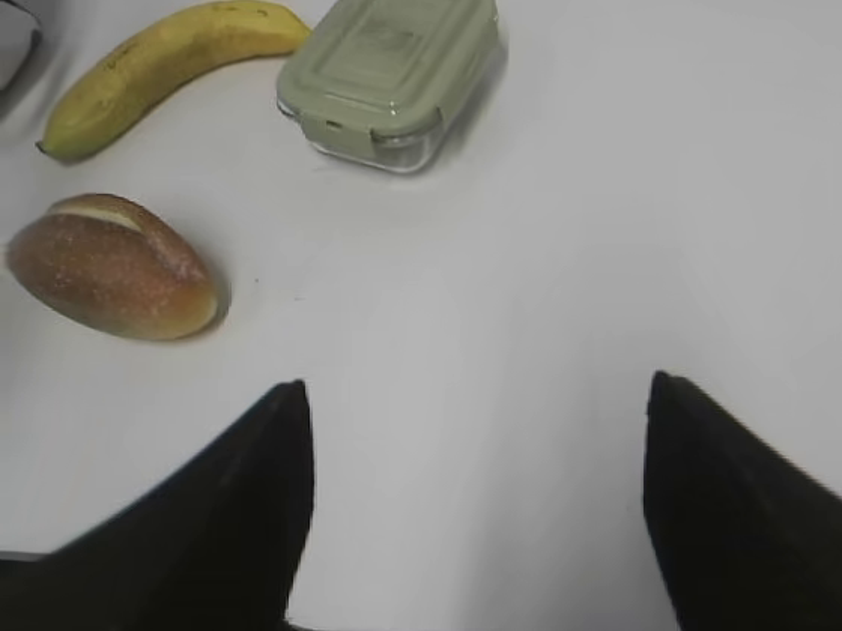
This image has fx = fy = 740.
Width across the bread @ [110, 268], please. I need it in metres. Roughly 0.065 m.
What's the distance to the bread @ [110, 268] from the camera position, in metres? Its depth is about 0.365 m.
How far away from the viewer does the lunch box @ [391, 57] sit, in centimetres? It's roughly 43.6 cm from the lens.
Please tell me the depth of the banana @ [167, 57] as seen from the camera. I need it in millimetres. Its depth is about 501 mm.
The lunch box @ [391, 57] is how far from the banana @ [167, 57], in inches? About 6.8 in, straight-line.
